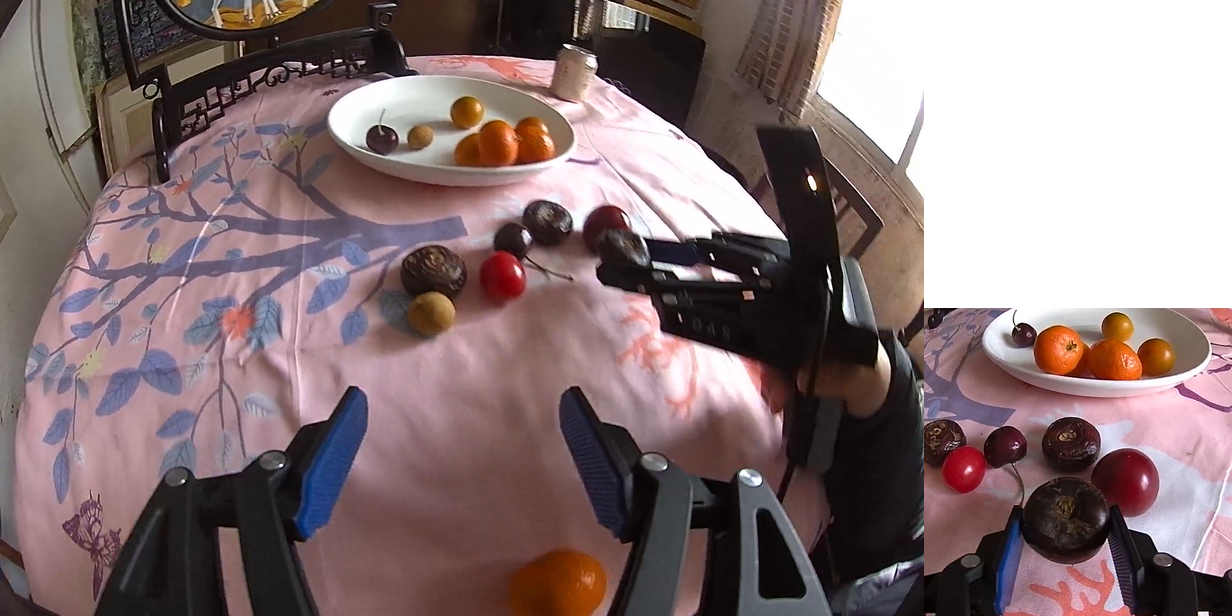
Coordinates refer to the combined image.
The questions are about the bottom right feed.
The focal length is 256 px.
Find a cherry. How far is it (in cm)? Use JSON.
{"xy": [1005, 447], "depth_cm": 16.4}
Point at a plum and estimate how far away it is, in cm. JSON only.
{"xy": [1125, 482], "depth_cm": 13.2}
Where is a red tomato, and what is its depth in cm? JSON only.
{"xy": [963, 469], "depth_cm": 15.4}
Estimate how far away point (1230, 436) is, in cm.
18.5
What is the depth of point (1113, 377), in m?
0.183
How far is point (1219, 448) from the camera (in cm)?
17.7
